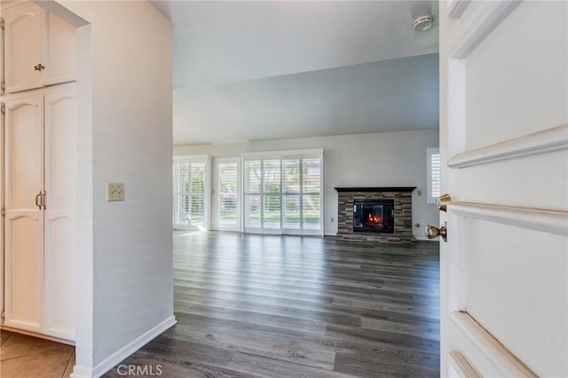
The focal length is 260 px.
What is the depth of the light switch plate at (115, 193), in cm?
165.1
